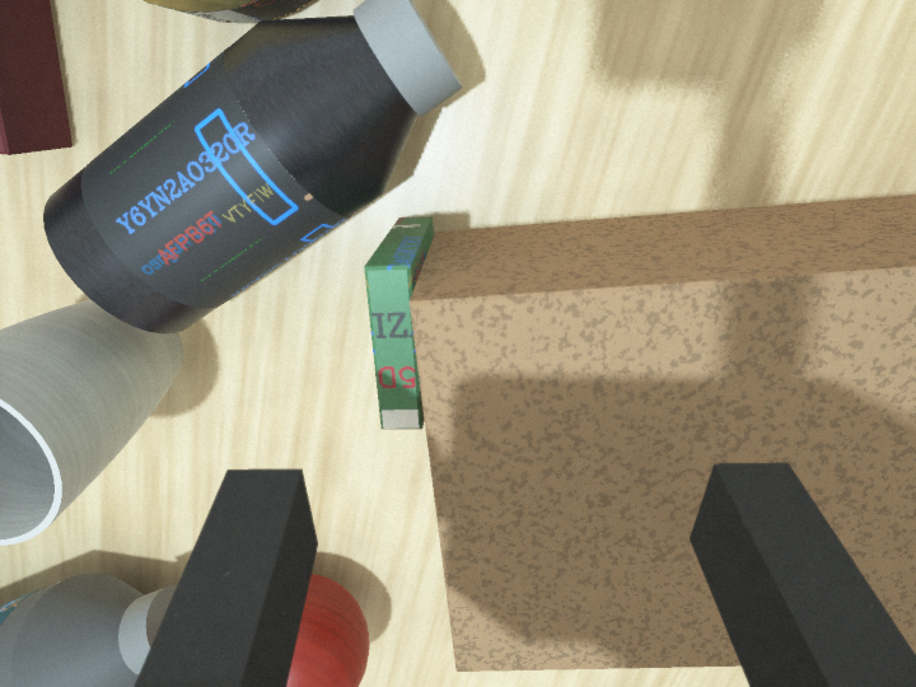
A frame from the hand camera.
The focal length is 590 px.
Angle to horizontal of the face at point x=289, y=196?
About 30 degrees.
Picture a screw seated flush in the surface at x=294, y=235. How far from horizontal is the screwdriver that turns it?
About 33 degrees.
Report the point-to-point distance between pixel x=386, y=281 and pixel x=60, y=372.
About 93 millimeters.
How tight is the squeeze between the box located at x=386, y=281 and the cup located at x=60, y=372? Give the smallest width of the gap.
About 78 millimeters.
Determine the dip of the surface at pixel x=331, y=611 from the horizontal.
About 88 degrees.
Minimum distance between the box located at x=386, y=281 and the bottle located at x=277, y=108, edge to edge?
About 10 millimeters.
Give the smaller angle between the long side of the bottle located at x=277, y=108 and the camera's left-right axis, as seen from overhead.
About 33 degrees.
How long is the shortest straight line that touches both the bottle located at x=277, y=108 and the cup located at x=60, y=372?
About 17 millimeters.
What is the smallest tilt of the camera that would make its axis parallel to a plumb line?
About 23 degrees.
